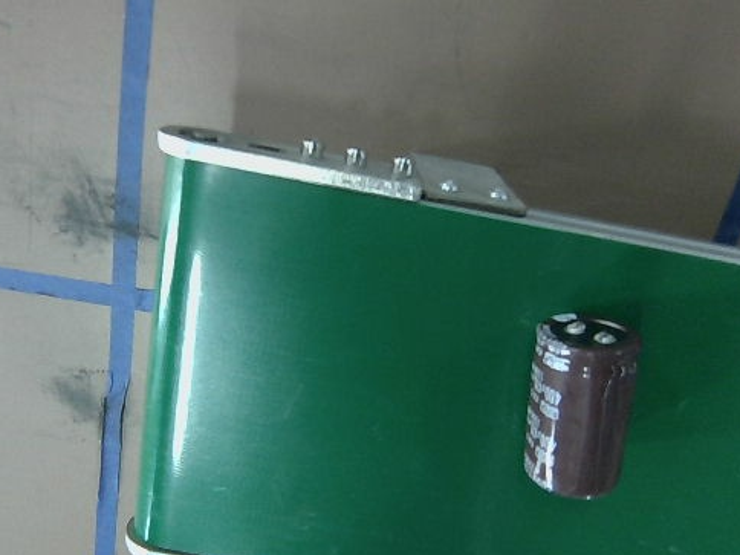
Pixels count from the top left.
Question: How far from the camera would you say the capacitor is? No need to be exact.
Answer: ~21 centimeters

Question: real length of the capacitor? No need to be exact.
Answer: ~6 centimeters

